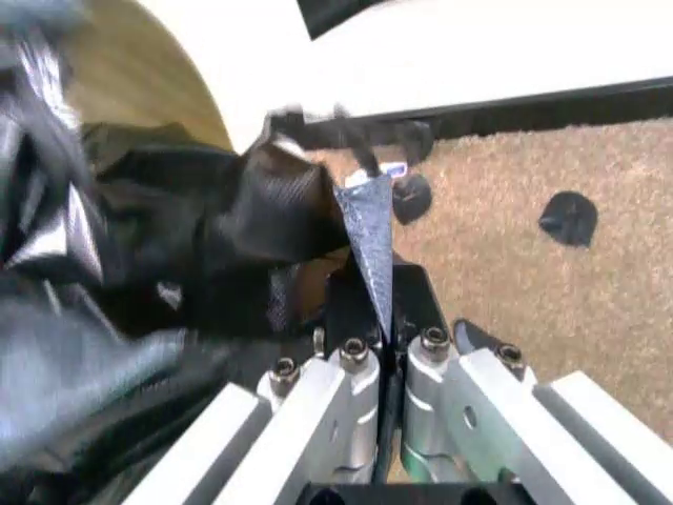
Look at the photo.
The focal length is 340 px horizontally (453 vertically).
Prompt: How far away does point <591, 167> sit from the point where this was shot?
Response: 46.7 centimetres.

Prompt: Depth-wise, point <543, 130> or point <529, 315>: which comes first?
Response: Point <529, 315>.

Prompt: Point <441, 273> — depth?
Response: 49.3 centimetres.

Prompt: What's the distance to point <624, 190> from the camera position?
Response: 44.1 centimetres.

Prompt: Tell me the distance from the viewpoint to point <666, 175>.
Response: 43.0 centimetres.

Prompt: What is the distance between point <591, 167> and point <624, 190>, measured point to point?
Response: 4.5 centimetres.

Prompt: Camera-to-point <557, 45> range?
Response: 41.8 centimetres.

Prompt: What is the direct line distance between point <441, 273> and point <543, 130>?
Response: 22.7 centimetres.

